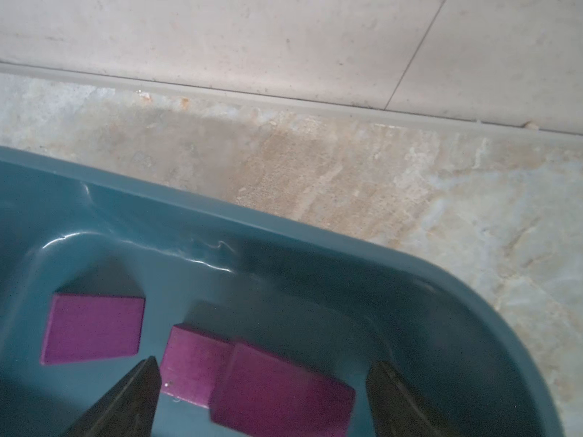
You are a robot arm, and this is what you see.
- the surface at <75, 336> to the surface at <36, 324> dist: 1.9 inches
- measured distance the surface at <478, 243> to the surface at <441, 28>: 4.4 inches
- spatial distance the surface at <327, 410> to the surface at <148, 234>: 4.8 inches
- the surface at <381, 67> behind the surface at <75, 336> (depth): 2.4 inches
- how much farther the surface at <478, 243> is than the surface at <327, 410>: 1.8 inches
- range to the surface at <148, 234>: 5.1 inches
- depth of the surface at <36, 324>: 4.8 inches
